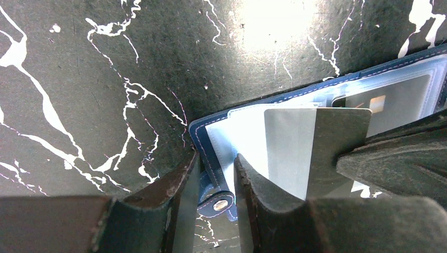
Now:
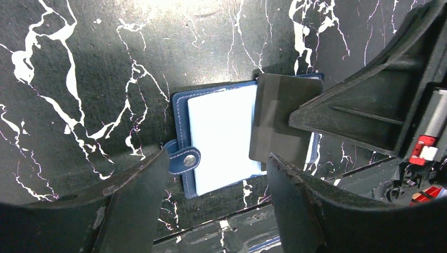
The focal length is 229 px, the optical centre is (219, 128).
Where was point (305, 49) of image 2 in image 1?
[431, 17]
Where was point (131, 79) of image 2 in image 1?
[128, 104]
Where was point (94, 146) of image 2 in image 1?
[103, 178]
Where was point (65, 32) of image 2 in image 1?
[17, 54]
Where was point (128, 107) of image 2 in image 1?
[132, 137]
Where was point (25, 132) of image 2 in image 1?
[23, 171]
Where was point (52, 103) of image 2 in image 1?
[39, 140]
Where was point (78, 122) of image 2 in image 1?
[77, 156]
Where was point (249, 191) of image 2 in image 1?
hidden
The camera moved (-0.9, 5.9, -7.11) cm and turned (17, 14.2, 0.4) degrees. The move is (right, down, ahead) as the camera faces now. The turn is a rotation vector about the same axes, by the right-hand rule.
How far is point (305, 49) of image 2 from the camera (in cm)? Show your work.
Same point in image 1: (431, 17)
Lens distortion: small
Without the rotation = (431, 17) rotated by (-17, -14.2, -0.4) degrees = (332, 102)
Shift in y = 102 - 49 = 53 px
Pixels from centre = 102 - 128 = -26 px
Depth = (focal length * move down - pixels from centre * move ahead) / shift = (229 * 5.9 - (-26) * (-7.11)) / 53 = (1351.1 - 184.86) / 53 = 1166.24 / 53 = 22.0 cm
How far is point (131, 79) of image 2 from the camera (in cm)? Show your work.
Same point in image 1: (128, 104)
Lens distortion: small
Without the rotation = (128, 104) rotated by (-17, -14.2, -0.4) degrees = (51, 175)
Shift in y = 175 - 79 = 96 px
Pixels from centre = 175 - 128 = 47 px
Depth = (focal length * move down - pixels from centre * move ahead) / shift = (229 * 5.9 - 47 * (-7.11)) / 96 = (1351.1 - (-334.17)) / 96 = 1685.27 / 96 = 17.6 cm
